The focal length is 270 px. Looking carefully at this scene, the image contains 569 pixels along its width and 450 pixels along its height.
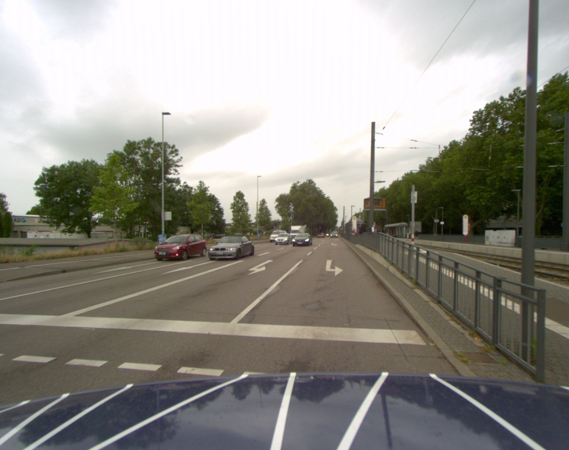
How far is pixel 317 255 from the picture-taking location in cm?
1833

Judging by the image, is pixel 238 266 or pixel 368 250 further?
pixel 368 250

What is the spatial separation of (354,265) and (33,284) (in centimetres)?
1264

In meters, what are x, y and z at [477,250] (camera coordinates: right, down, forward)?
(15.79, 2.15, 21.56)

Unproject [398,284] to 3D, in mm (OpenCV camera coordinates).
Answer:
(3235, 1704, 7505)

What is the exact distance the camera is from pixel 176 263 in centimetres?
1531

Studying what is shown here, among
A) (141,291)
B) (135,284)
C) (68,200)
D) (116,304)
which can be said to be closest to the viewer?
(116,304)

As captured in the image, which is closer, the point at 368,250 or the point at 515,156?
the point at 368,250

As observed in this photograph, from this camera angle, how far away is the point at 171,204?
47012 mm

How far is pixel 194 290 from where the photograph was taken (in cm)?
793

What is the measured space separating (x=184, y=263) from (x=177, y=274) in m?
3.87

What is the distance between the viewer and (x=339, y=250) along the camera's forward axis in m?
22.4

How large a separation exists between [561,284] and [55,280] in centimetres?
1782

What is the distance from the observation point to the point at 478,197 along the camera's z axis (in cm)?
3715

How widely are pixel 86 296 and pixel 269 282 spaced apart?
5.08 meters

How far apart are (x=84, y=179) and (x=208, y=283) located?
42909mm

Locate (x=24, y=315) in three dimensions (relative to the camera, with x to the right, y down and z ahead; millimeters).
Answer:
(-5423, 1906, 5810)

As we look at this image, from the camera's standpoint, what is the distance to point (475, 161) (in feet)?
130

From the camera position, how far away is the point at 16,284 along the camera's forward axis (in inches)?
383

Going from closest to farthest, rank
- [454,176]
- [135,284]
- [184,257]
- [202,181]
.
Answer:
1. [135,284]
2. [184,257]
3. [202,181]
4. [454,176]

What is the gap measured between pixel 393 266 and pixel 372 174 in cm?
1077

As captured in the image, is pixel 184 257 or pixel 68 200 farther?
pixel 68 200

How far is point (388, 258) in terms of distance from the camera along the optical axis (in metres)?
9.84
